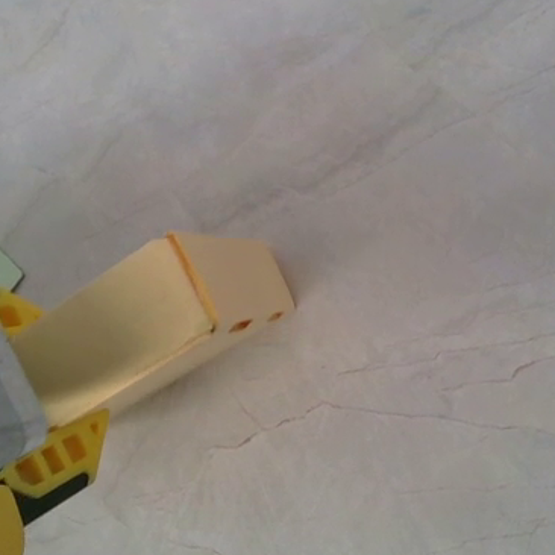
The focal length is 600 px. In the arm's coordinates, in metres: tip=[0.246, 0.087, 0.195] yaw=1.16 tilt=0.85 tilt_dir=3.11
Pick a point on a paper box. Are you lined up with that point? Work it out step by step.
Paper box: at (214, 294)
Where the gripper would land if it went straight down: (479, 492)
Offset right in the picture ≈ -0.080 m
Offset up in the picture ≈ 0.073 m
Picture right, in the arm's axes = (cos(yaw), sin(yaw)) = (cos(1.16), sin(1.16)) = (0.399, 0.917)
Picture up, in the arm's axes = (-sin(yaw), cos(yaw)) = (-0.917, 0.399)
Move = offset right × picture right + offset up × picture up = -0.080 × (0.399, 0.917) + 0.073 × (-0.917, 0.399) = (-0.099, -0.044) m
Goal = tip + move = (0.246, 0.087) + (-0.099, -0.044) = (0.147, 0.043) m
Length of the move = √((-0.099)² + (-0.044)²) = 0.108 m
Lined up (within 0.02 m)? 0.108 ≥ 0.02, so no
